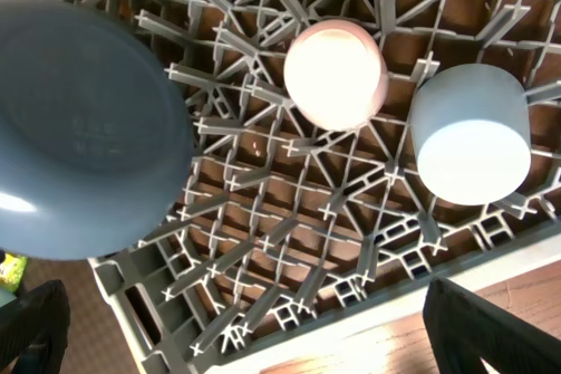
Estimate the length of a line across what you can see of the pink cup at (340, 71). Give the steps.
Actual span: about 6.0 cm
Edges: (300, 112), (373, 39)
Span in the image = sqrt((373 - 300)^2 + (112 - 39)^2) = 103 px
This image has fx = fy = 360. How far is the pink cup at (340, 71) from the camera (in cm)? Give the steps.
Depth = focal length * actual span / span in the image = 360 * 6.0 / 103 = 21.0 cm
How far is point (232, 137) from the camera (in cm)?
36.8
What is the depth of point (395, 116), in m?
0.310
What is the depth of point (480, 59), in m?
0.279
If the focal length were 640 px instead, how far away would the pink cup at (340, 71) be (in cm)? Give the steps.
Depth = focal length * actual span / span in the image = 640 * 6.0 / 103 = 37.3 cm
